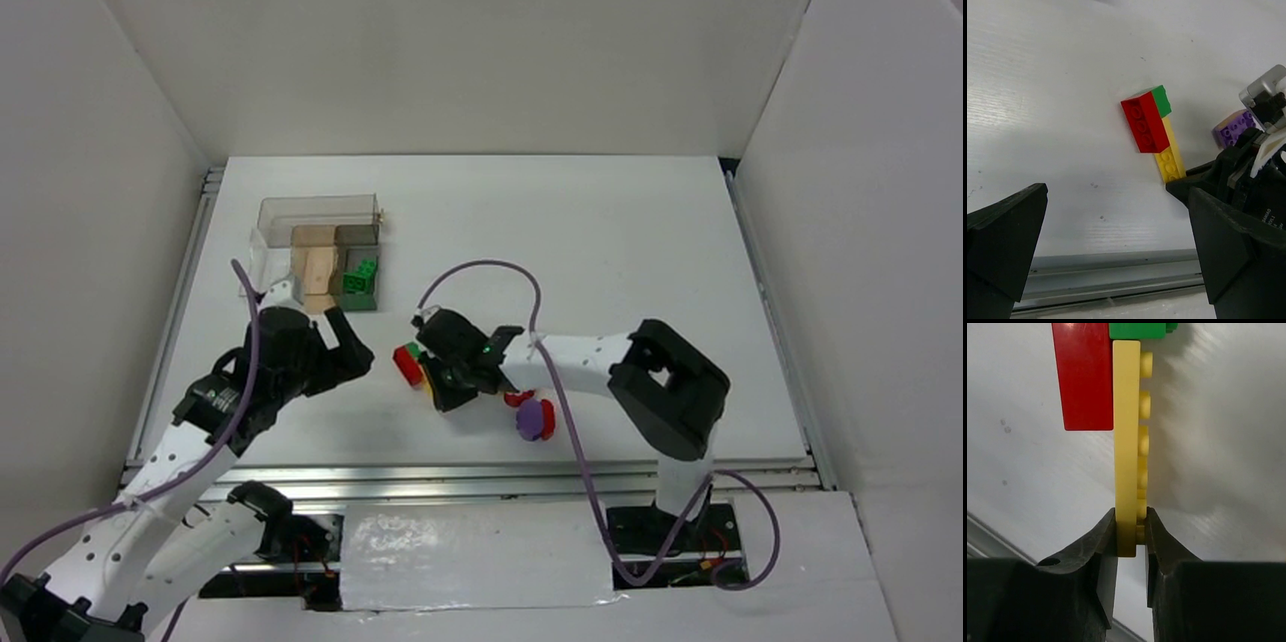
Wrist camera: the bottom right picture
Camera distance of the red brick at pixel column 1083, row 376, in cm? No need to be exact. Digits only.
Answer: 9
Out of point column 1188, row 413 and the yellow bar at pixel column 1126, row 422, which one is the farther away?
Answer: point column 1188, row 413
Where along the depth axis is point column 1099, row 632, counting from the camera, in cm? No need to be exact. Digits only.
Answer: 9
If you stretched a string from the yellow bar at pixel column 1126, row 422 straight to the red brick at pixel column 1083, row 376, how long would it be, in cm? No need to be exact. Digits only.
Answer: 2
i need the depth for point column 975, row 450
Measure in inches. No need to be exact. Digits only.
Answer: 7
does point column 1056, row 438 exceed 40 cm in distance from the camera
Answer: No
